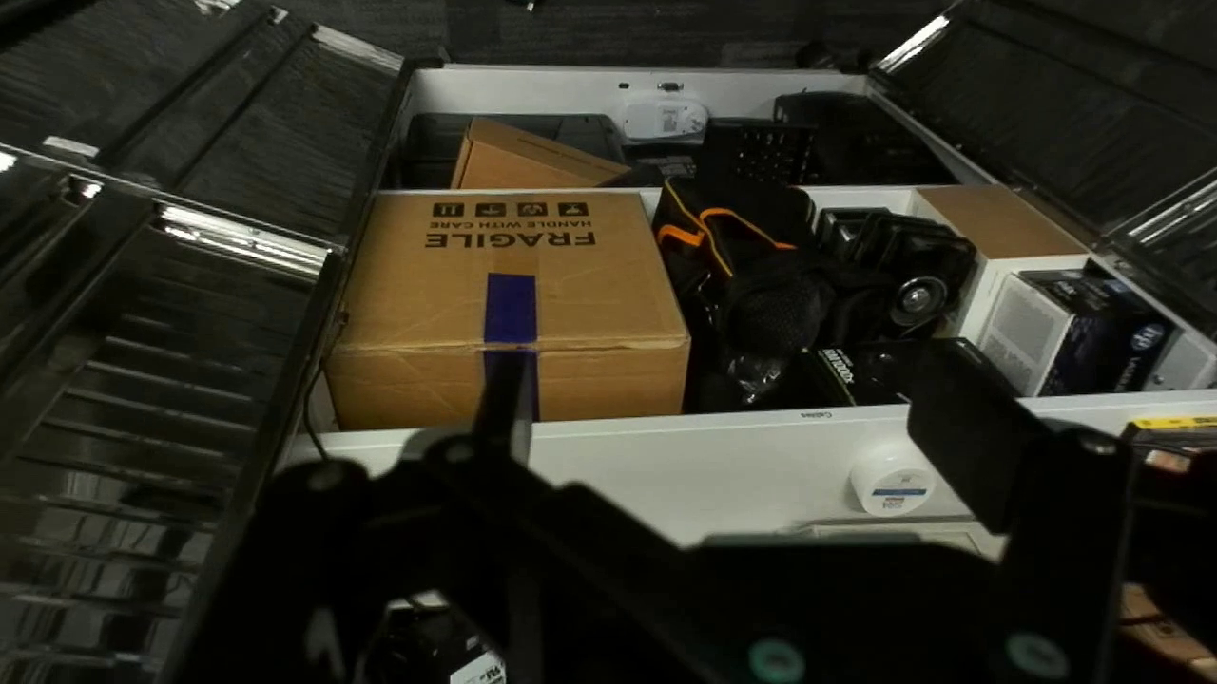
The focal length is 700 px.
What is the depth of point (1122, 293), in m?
0.77
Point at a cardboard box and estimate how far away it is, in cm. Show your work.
Location: (492, 272)
Edges: (349, 313), (674, 298)
Apparent size = sqrt((674 - 349)^2 + (313 - 298)^2) = 325 px
True size ≈ 29.4 cm
Depth = focal length * true size / apparent size = 700 * 29.4 / 325 = 63.3 cm
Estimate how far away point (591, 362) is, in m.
0.61
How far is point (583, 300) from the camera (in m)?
0.65
